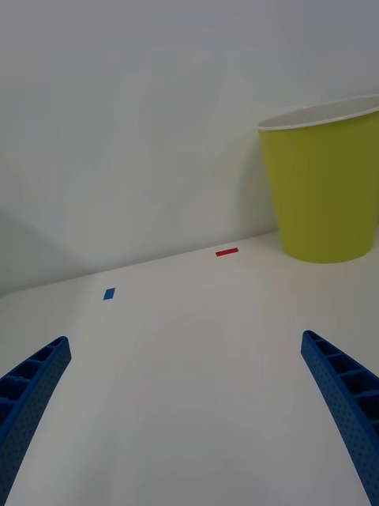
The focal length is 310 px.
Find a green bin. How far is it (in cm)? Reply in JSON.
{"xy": [327, 190], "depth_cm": 45.4}
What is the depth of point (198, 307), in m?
0.49
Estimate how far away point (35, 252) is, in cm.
67.2
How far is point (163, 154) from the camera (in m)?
0.59
